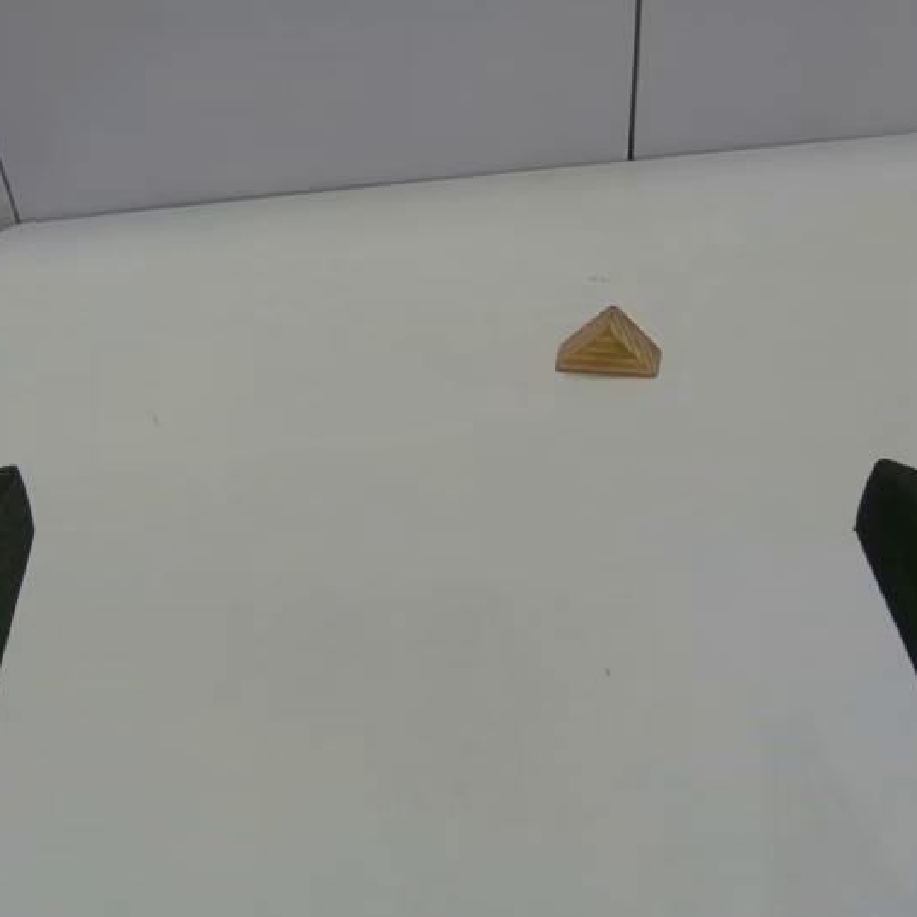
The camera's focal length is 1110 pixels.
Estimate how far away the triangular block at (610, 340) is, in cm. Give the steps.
Real size ≈ 4.0 cm
Edge pixels: (567, 338), (652, 342)
Size in the image = √((652 − 567)² + (342 − 338)²) = 85 px
Distance from the camera = focal length × real size ÷ size in the image = 1110 × 4.0 ÷ 85 = 52.2 cm
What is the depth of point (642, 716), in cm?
36.6
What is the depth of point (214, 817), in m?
0.350
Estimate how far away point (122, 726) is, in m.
0.383
